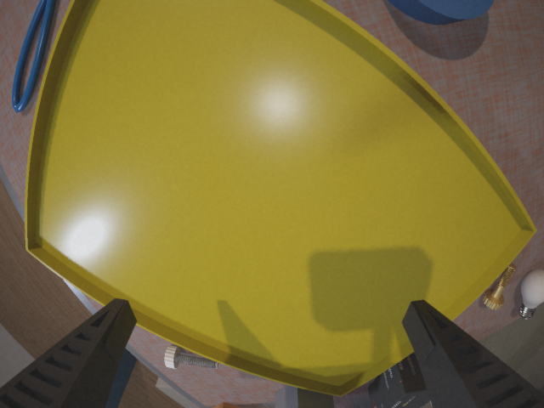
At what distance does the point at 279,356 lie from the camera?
0.604 ft

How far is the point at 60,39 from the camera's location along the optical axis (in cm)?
8.4

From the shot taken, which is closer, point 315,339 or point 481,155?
point 481,155

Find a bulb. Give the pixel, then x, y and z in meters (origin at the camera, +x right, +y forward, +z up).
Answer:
(531, 292), at (0.207, 0.134, -0.071)

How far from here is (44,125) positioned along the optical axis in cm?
10.9

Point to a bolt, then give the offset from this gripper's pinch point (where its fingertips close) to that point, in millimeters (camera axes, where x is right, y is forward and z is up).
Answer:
(177,358), offset (-74, 94, -82)

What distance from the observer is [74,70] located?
3.89 inches

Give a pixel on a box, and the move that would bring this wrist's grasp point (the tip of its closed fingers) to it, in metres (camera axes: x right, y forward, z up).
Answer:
(399, 386), offset (0.104, 0.078, -0.106)

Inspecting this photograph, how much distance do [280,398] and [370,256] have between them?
0.566ft

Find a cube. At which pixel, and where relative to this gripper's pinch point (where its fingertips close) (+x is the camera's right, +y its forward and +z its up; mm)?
(302, 399), offset (26, 99, -125)

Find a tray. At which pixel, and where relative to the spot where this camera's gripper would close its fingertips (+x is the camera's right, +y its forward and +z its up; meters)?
(260, 184), offset (-0.004, 0.038, 0.049)

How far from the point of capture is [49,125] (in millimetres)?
111

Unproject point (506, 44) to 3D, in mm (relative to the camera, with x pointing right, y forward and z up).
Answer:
(124, 85, 84)

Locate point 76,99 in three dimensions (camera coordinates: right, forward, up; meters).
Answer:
(-0.101, 0.105, 0.054)

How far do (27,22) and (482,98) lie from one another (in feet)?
0.848

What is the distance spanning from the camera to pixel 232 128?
4.43 inches

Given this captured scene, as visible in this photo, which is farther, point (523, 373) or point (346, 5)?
point (523, 373)

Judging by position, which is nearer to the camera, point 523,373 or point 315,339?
point 315,339

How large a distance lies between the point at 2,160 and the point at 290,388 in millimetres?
301

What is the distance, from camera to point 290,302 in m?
0.156

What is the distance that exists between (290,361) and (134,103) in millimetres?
204

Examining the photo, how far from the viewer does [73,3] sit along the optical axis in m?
0.075
